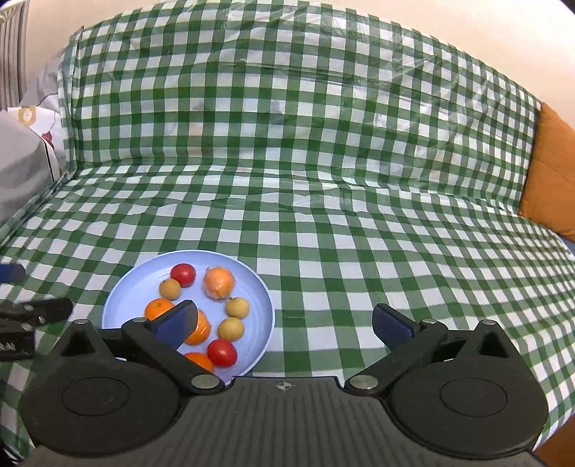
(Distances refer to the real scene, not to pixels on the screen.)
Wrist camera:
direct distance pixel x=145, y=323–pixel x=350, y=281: 32.5 centimeters
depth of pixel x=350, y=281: 37.7 centimeters
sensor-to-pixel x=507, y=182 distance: 63.7 centimeters
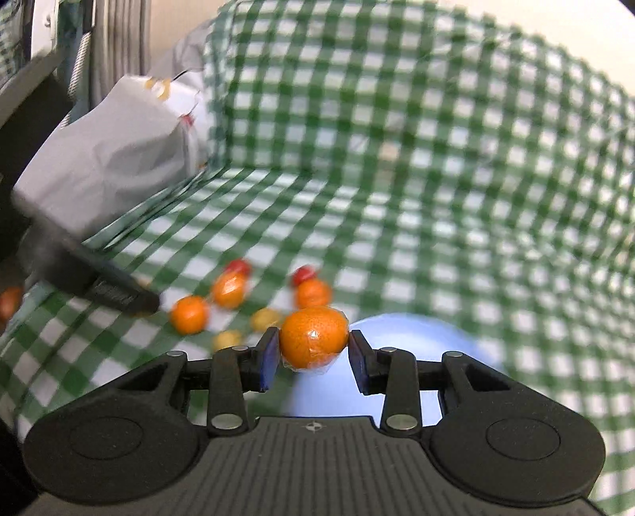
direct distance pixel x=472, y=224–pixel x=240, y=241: 40.8 centimeters
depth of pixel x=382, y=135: 50.4 centimeters
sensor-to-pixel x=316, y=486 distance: 4.0 centimeters
